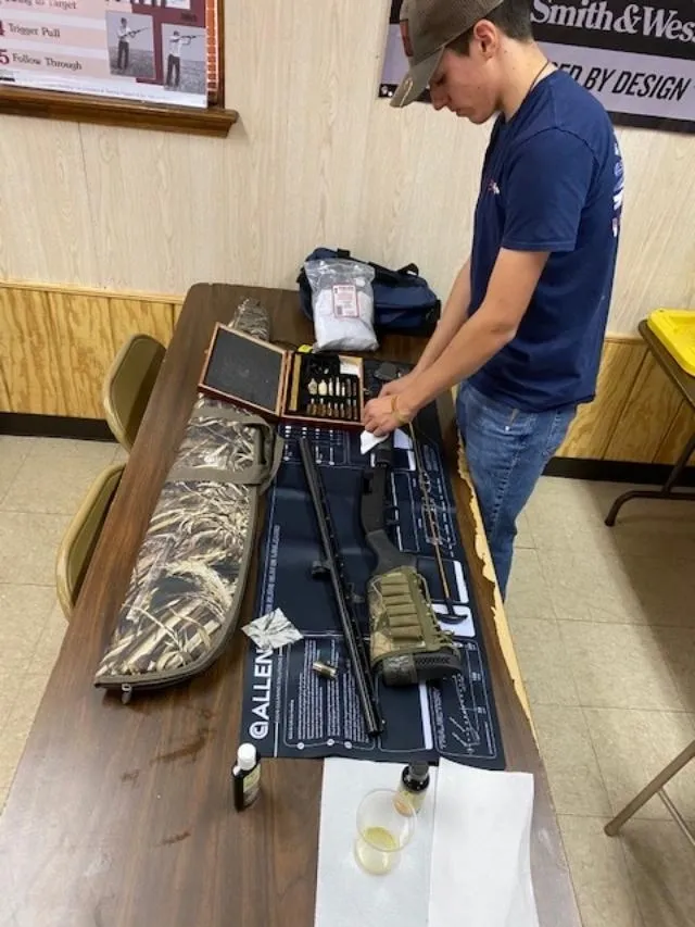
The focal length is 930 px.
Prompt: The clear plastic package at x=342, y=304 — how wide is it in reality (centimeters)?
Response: 17.1 centimeters or so.

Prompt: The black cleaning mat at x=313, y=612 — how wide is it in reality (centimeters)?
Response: 41.0 centimeters or so.

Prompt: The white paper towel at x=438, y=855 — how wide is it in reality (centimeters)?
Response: 32.8 centimeters or so.

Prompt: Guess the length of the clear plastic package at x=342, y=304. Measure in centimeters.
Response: Approximately 26.1 centimeters.

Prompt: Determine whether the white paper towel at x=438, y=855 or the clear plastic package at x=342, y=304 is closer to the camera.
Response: The white paper towel is closer.

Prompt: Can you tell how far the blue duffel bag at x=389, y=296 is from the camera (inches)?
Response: The camera is 108.1 inches from the blue duffel bag at x=389, y=296.

